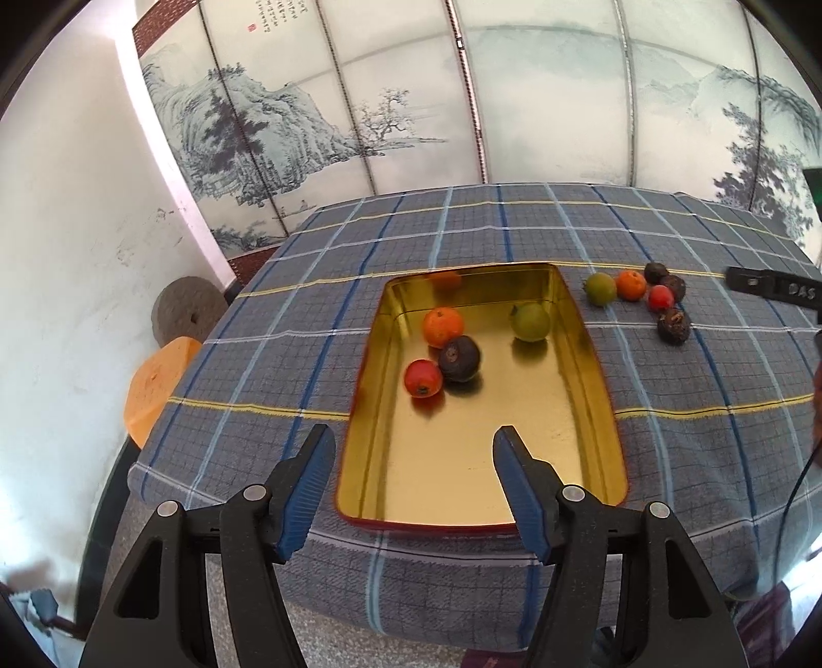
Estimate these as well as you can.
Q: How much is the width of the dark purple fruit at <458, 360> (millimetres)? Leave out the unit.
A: 36
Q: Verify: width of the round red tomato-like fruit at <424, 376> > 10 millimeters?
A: Yes.
